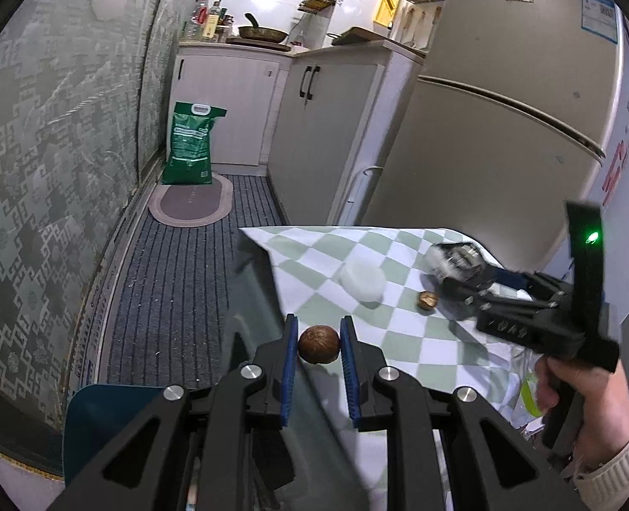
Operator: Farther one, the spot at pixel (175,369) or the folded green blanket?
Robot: Not in the image
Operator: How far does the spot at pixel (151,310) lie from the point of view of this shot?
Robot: Roughly 0.601 m
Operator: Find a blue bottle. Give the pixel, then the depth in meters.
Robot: Not visible
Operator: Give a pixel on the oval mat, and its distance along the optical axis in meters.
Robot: (192,203), 1.042 m
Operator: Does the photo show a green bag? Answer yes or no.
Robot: Yes
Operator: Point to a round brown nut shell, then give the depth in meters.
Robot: (319,344), 0.106 m
